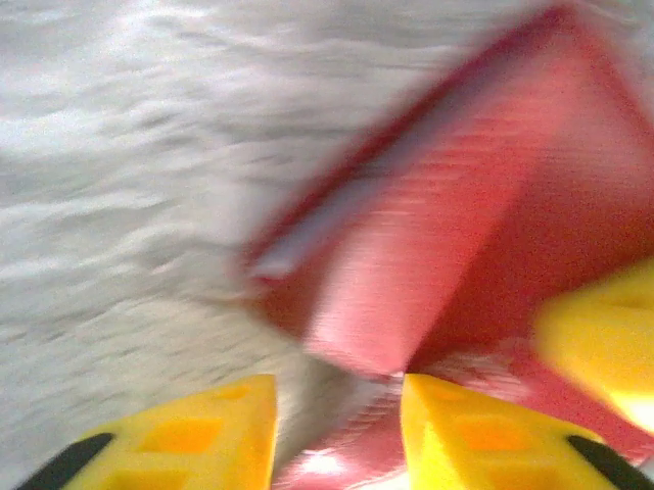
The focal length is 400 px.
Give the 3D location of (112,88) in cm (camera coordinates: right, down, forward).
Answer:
(-4.1, -2.9, 7.4)

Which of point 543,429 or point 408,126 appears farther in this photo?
point 408,126

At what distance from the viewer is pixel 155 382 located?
3.47 inches

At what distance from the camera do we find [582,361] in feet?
0.252

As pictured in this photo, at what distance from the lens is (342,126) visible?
0.316ft

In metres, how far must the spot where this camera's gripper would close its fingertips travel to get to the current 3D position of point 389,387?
0.016

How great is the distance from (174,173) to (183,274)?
0.071 ft

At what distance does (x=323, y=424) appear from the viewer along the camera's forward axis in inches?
4.38

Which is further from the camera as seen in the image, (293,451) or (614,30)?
(614,30)

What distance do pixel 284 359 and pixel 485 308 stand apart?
0.167 ft

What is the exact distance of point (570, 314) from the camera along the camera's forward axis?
7.8 cm

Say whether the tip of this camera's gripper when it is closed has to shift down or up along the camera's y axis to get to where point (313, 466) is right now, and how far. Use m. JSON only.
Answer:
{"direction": "down", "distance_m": 0.024}

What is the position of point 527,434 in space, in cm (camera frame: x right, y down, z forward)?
(3.2, 3.1, 6.4)

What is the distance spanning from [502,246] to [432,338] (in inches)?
1.09

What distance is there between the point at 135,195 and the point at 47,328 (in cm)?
3.1

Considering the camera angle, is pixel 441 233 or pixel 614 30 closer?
pixel 441 233

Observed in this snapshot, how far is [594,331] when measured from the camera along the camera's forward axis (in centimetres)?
7.3

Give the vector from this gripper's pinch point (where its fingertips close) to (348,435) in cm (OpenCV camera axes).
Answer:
(0.3, 1.7, 1.6)

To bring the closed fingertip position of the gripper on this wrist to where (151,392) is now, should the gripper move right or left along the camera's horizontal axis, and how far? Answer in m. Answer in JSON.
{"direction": "left", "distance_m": 0.041}

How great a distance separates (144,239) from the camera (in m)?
0.082

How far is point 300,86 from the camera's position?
90 millimetres

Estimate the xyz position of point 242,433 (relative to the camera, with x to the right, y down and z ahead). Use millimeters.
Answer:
(-15, 31, 66)

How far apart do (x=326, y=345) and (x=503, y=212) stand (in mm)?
53

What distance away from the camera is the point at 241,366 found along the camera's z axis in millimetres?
97

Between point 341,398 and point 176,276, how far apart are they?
0.190 ft

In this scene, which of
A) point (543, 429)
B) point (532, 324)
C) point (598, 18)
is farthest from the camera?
point (598, 18)

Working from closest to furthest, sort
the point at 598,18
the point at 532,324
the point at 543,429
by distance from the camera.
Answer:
the point at 543,429 → the point at 532,324 → the point at 598,18
